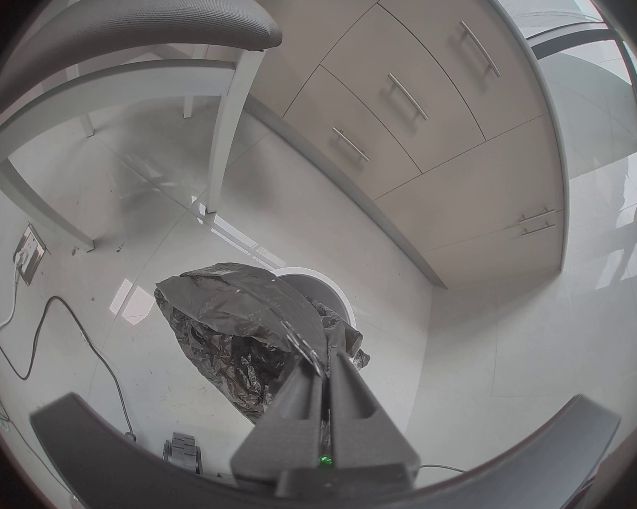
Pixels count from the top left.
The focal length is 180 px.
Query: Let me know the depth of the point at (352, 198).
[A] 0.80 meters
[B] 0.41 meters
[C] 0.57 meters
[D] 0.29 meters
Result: A
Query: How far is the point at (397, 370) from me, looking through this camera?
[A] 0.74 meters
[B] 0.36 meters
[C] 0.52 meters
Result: A
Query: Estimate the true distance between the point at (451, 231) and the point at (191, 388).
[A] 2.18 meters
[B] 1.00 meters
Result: B
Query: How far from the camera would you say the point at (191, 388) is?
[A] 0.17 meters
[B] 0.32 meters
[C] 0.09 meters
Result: B
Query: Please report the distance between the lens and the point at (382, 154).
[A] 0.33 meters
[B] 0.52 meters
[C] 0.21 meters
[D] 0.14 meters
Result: B
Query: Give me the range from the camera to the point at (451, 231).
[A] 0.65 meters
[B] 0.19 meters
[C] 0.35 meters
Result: A
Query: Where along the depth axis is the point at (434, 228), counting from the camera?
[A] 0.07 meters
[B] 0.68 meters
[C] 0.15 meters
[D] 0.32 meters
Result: B
